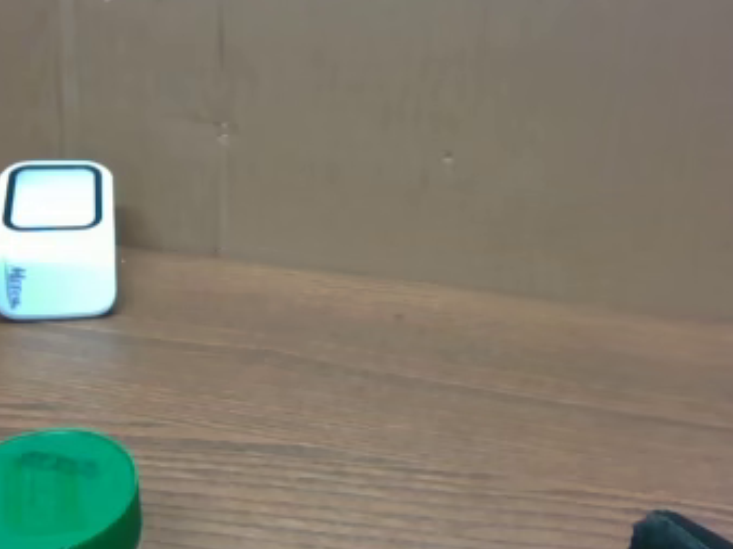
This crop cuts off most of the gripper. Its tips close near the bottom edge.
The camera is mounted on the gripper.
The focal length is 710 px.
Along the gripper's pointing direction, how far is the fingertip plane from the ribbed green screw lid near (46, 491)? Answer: Roughly 122 mm
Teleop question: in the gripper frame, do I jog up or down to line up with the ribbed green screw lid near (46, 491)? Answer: Down
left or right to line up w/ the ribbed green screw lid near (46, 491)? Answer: Left
